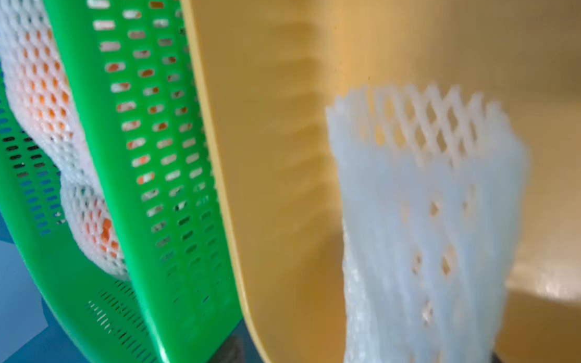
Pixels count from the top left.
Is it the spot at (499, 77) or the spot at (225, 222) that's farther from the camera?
The spot at (225, 222)
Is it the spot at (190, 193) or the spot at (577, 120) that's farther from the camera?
The spot at (190, 193)
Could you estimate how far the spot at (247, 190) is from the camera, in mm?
154 mm
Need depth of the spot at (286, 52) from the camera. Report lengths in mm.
153 mm
